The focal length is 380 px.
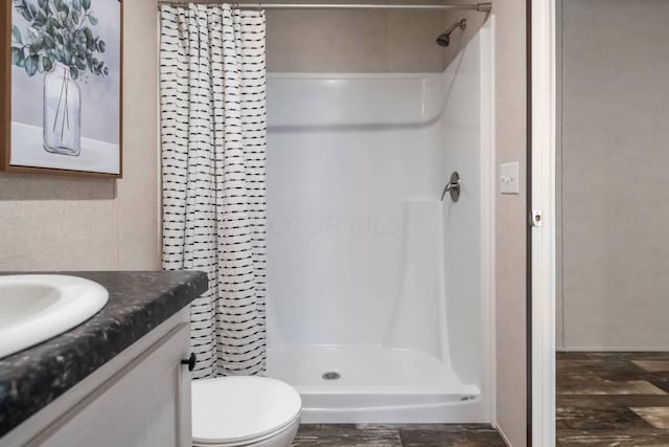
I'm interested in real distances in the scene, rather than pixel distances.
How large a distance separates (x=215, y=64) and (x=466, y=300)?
5.29 ft

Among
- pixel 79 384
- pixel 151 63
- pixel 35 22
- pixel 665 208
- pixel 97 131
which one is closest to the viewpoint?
pixel 79 384

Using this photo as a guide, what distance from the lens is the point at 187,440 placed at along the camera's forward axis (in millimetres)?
722

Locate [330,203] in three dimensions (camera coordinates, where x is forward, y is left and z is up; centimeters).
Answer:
(250, 2, 13)

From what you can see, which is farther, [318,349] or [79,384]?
[318,349]

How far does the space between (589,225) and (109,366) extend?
2491mm

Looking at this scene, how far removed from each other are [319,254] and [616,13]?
2227 mm

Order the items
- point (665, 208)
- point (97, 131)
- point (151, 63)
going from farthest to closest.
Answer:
point (665, 208), point (151, 63), point (97, 131)

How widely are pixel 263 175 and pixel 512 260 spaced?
3.59ft

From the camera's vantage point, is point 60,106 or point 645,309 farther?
point 645,309

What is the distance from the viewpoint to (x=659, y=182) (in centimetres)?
219

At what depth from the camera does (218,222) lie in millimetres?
1621

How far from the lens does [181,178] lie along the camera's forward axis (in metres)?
1.60

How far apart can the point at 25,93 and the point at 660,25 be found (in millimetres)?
3004

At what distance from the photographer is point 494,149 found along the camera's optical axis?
1.66 metres

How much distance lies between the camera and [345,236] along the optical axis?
250 centimetres

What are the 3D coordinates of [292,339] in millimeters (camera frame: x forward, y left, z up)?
(2469, 275, -755)

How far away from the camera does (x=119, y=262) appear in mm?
1323

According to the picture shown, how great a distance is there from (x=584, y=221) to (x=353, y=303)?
1.46 m

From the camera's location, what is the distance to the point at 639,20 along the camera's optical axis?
2.16 m

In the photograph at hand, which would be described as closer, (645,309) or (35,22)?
(35,22)

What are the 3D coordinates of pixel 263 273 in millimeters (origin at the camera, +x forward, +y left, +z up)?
(1720, 320, -227)

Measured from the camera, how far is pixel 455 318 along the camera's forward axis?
2066mm
